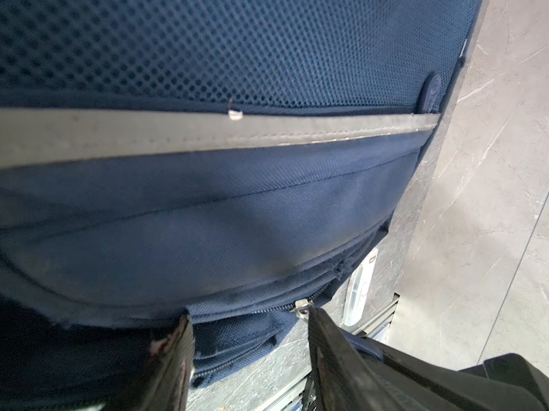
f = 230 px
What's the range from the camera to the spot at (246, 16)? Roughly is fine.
5 cm
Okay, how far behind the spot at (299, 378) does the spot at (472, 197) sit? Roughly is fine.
22 cm
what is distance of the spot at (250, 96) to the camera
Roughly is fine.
6 cm
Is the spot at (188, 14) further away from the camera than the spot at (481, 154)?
no
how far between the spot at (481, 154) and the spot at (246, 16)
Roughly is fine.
70 cm
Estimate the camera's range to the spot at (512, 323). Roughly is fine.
55 cm
